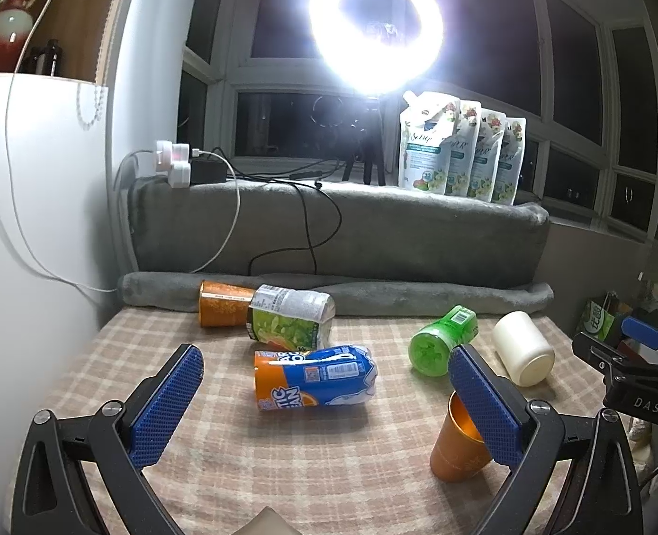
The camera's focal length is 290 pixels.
**Question:** From where the camera stands, is the spot at pixel (193,128) or the spot at pixel (527,381) closer?
**Answer:** spot at pixel (527,381)

**Question:** Which is closer to the camera if you compare the spot at pixel (384,31) and the spot at pixel (322,358)?
**Answer:** spot at pixel (322,358)

**Question:** I'm wondering how far the spot at pixel (396,241) is from the spot at pixel (193,128). (in m)
**Answer:** 0.942

**Question:** Find the depth of the spot at pixel (546,285). (in m)
**Answer:** 0.492

**Question:** Camera-to-spot at pixel (252,130) range? (in m)
**Answer:** 1.110

**Question:** Work out how far the spot at pixel (396,241) is from the camera's viewpoint. (in m)
**Answer:** 0.482

